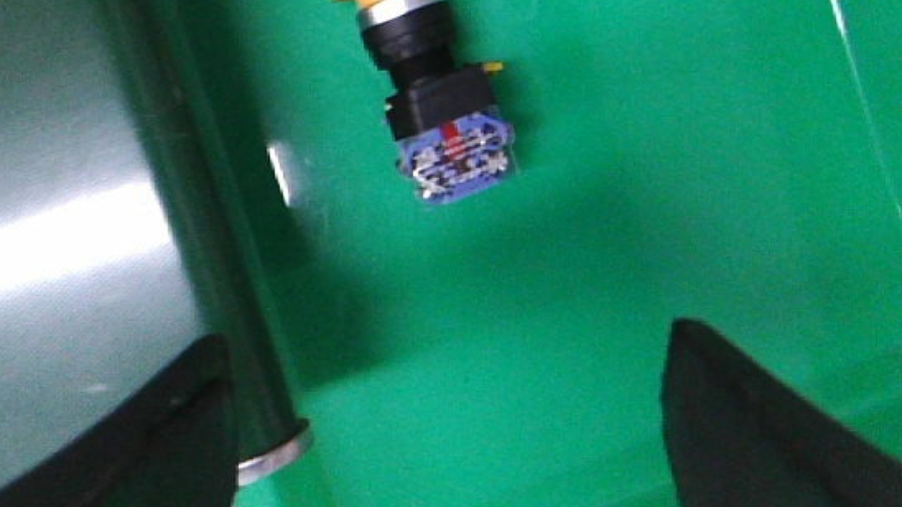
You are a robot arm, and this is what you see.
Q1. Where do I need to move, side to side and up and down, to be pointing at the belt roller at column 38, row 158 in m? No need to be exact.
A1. 0.10 to the left / 0.00 up

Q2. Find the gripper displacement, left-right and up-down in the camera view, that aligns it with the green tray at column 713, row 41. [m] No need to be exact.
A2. 0.09 to the right / 0.01 up

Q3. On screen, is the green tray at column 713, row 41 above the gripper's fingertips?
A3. yes

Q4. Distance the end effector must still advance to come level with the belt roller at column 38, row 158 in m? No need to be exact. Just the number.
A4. 0.09

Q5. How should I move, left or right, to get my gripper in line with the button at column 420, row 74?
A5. left

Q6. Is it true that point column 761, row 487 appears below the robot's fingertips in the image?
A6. yes

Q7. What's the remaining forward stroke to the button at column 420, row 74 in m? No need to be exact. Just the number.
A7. 0.14

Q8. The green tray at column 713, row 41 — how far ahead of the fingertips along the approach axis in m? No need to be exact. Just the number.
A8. 0.18

